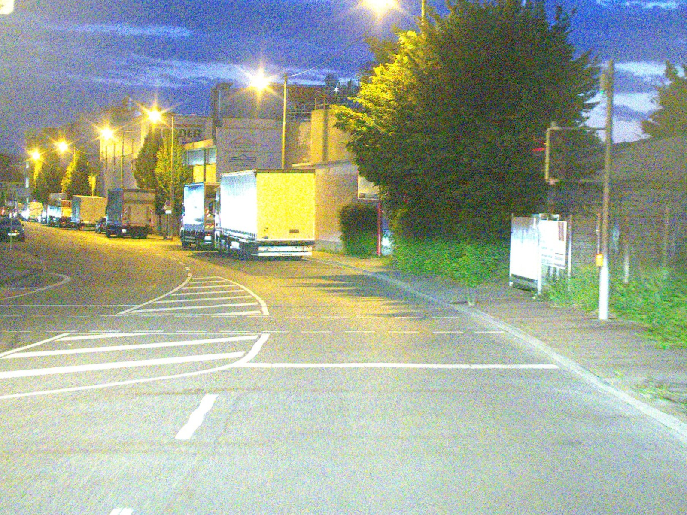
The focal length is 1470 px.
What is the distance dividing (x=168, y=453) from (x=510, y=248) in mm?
28868

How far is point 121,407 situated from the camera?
43.3 ft

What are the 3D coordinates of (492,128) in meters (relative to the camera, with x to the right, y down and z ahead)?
(3.88, -3.33, 38.27)

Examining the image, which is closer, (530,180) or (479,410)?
(479,410)

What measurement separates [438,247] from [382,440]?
35.3m

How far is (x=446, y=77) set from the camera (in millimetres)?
41595

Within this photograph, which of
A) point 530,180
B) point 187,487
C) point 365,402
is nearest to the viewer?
point 187,487

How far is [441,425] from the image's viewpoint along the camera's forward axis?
40.4ft

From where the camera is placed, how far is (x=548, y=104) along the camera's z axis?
38.0 m

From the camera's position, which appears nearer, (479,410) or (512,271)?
(479,410)

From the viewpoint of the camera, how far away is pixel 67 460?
996 cm

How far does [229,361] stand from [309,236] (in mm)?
45207

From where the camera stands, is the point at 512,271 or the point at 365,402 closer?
the point at 365,402

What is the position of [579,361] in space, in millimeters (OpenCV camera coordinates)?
(2838, 1237, 17703)

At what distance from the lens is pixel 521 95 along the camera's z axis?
127 feet

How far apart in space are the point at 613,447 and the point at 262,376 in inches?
241

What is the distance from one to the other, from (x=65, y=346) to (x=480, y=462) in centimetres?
1150

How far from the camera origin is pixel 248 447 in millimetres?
10915

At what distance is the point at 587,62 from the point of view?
132 feet

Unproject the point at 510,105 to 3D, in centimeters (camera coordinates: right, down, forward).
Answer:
(436, -394, 3828)

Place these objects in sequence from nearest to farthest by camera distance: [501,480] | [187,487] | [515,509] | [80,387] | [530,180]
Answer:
[515,509], [187,487], [501,480], [80,387], [530,180]

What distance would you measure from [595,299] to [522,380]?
37.5 ft

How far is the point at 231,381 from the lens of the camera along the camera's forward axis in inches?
622
